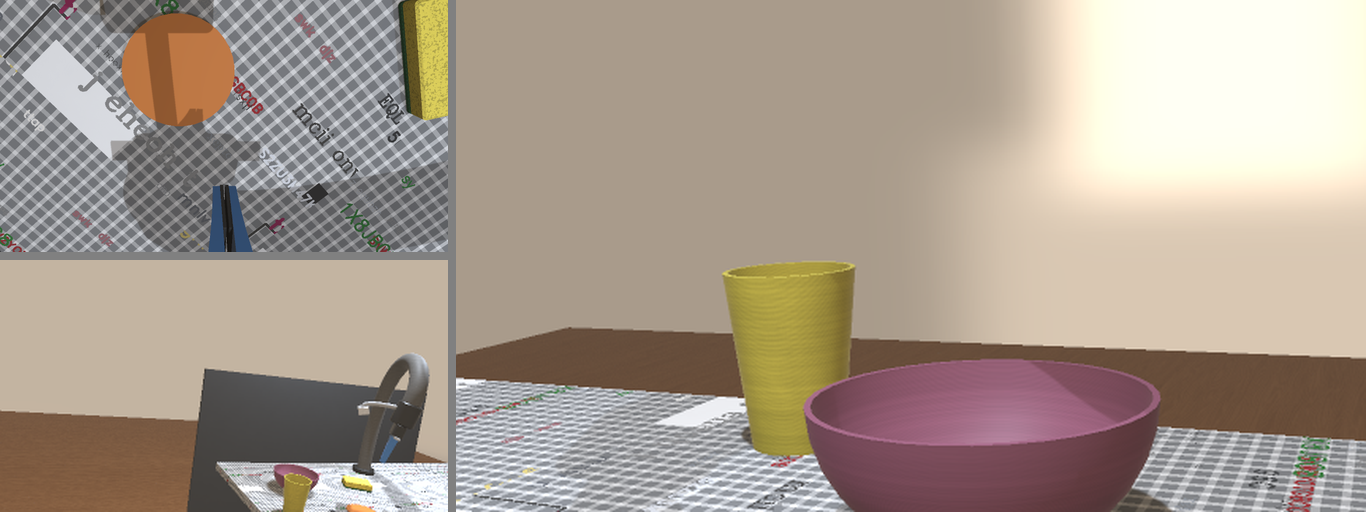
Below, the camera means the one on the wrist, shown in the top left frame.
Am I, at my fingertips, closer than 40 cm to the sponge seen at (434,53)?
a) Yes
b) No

a

